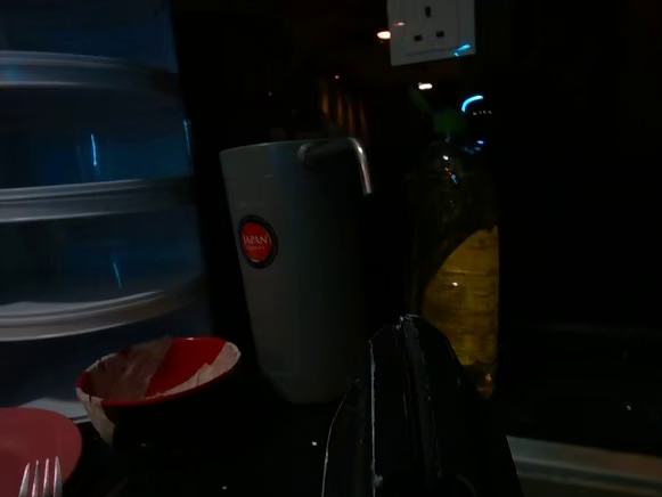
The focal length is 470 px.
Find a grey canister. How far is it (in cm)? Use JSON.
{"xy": [299, 275], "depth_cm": 41.7}
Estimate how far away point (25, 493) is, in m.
0.305
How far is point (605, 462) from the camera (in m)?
0.371
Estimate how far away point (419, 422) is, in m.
0.072
